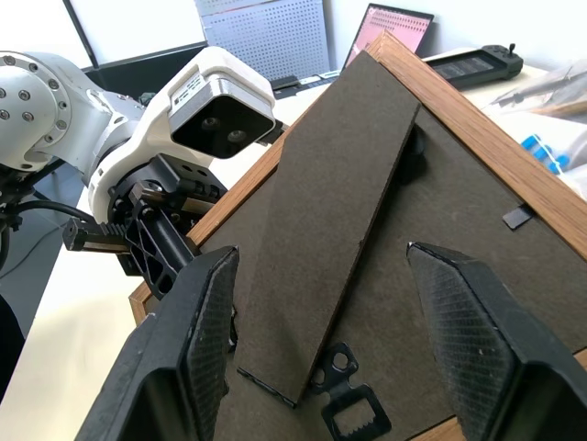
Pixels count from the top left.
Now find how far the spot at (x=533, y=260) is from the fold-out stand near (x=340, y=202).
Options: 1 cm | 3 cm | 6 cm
6 cm

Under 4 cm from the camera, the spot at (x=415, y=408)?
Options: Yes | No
No

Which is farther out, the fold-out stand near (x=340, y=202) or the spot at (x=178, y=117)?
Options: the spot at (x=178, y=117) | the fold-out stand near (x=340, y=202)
the spot at (x=178, y=117)

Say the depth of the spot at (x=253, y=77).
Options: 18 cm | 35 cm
18 cm

